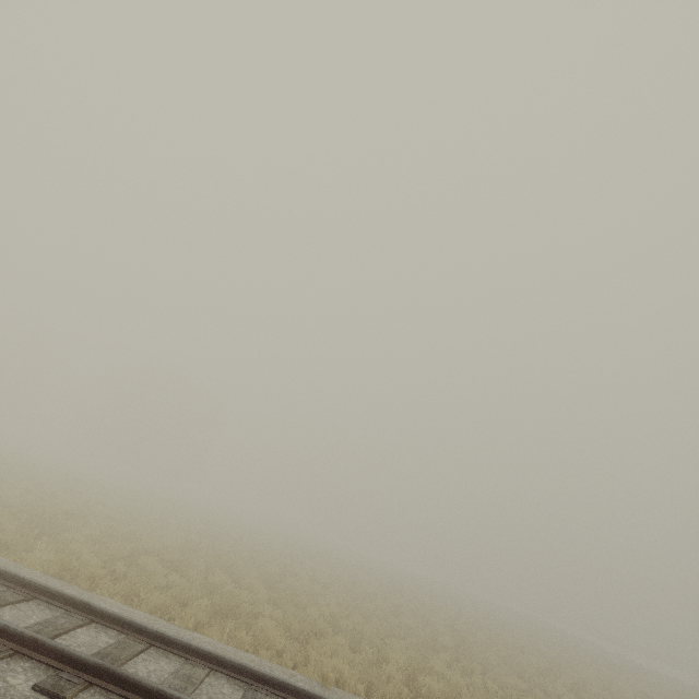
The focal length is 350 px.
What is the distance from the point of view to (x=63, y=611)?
5.89 m

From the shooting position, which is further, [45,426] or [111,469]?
[45,426]

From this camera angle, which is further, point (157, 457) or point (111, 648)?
point (157, 457)

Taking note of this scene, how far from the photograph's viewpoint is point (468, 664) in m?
11.5

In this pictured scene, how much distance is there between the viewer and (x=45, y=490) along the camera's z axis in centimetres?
1742

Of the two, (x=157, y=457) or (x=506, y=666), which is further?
(x=157, y=457)

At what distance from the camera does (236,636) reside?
7.81 metres

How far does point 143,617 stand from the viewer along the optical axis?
7.05m

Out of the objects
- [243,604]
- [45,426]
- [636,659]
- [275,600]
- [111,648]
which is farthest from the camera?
[45,426]

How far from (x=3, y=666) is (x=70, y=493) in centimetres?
1797

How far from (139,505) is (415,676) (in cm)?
2180

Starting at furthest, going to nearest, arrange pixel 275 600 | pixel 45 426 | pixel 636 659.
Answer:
pixel 45 426
pixel 636 659
pixel 275 600

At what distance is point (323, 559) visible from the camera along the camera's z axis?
2791cm

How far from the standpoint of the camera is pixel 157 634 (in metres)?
5.73

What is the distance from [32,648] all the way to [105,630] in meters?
1.48

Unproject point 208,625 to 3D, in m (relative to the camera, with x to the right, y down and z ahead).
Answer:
(-3.41, 6.65, 8.42)

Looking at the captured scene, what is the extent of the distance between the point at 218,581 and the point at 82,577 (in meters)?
4.86

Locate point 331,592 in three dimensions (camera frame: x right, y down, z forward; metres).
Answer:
(-0.85, 11.48, 16.52)

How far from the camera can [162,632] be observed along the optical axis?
5.75 m
